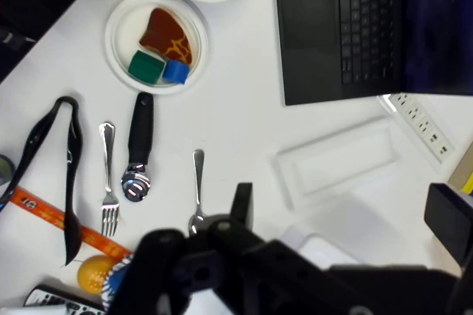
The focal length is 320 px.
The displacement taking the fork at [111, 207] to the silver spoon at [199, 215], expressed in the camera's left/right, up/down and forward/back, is 5 inches to the right, 1 inch down and 2 inches forward.
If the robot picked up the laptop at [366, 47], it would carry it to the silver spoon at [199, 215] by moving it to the left in the frame.
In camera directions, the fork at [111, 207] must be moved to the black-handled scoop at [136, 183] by 2 inches to the right, 2 inches up and 1 inch back.
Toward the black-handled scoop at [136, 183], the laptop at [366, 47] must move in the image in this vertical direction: down.
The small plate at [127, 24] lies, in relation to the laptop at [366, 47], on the left side of it in the image.
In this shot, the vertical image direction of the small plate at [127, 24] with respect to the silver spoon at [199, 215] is up.
